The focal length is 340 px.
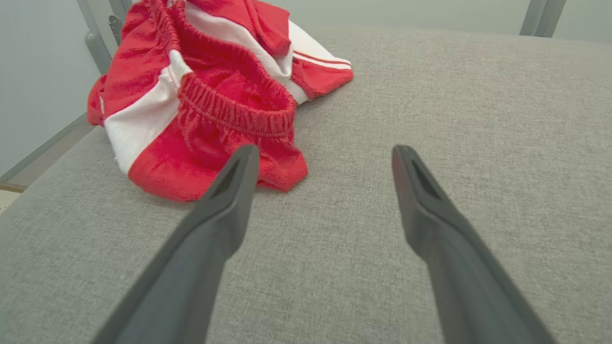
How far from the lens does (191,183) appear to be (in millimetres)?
215

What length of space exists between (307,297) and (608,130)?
0.849 feet

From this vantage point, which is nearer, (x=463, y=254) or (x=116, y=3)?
(x=463, y=254)

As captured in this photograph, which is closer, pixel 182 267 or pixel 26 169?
pixel 182 267

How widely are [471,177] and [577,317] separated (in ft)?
0.30

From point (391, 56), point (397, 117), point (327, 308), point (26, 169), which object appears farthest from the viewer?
point (26, 169)

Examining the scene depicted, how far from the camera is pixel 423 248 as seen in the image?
83 millimetres

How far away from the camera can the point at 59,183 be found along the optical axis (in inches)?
10.33

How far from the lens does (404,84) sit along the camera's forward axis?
0.30 meters

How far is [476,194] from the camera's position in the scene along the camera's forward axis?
0.696ft

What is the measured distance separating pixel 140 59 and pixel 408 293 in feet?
0.72

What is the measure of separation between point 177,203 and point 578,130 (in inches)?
11.87

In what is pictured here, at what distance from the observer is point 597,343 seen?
156mm

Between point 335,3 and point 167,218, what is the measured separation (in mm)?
663

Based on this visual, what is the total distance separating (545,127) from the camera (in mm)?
249

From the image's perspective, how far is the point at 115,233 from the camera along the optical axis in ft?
0.72

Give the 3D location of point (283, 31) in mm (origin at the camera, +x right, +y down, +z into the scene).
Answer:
(-16, -107, 243)

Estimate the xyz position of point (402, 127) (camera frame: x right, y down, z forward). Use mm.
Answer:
(78, -36, 261)

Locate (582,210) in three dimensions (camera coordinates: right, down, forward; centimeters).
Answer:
(16.9, 2.4, 19.7)

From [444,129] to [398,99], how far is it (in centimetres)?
5.2

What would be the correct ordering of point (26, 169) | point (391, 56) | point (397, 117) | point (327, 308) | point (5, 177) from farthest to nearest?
1. point (26, 169)
2. point (5, 177)
3. point (391, 56)
4. point (397, 117)
5. point (327, 308)

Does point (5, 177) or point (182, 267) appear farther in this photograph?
point (5, 177)

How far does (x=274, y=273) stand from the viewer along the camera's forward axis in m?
0.19
